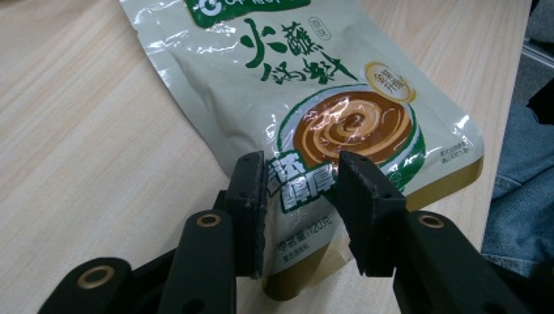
Prompt: Distance of the spot at pixel (68, 135) from the lens?
A) 12.8 centimetres B) 22.3 centimetres
Response: A

Prompt: Which has the larger distance to the camera, the spot at pixel (18, 298) or the spot at pixel (417, 37)?
A) the spot at pixel (417, 37) B) the spot at pixel (18, 298)
Response: A

Prompt: What distance is the spot at pixel (145, 281) from the camera at?
A) 6.1 centimetres B) 12.3 centimetres
Response: A

Prompt: The spot at pixel (213, 118) — depth?
A) 9.2 centimetres B) 12.9 centimetres
Response: B

Prompt: Has the spot at pixel (140, 244) got more than 5 centimetres of space between it and the camera?
A) Yes B) No
Response: A

Prompt: From the camera, how far is the spot at pixel (379, 219)?
A) 7.0 centimetres B) 2.7 centimetres C) 4.3 centimetres D) 11.3 centimetres
Response: A

